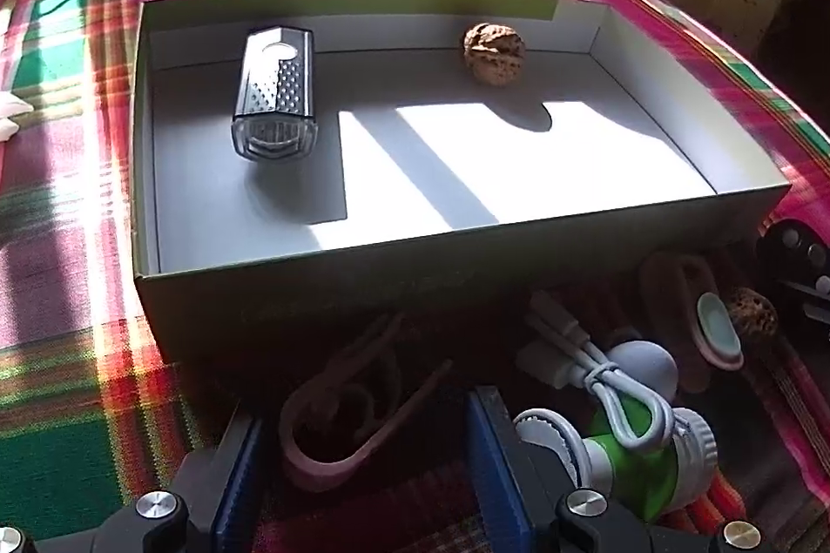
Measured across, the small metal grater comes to 25 mm.
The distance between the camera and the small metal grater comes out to 163 mm.
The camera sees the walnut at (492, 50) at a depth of 214 mm.
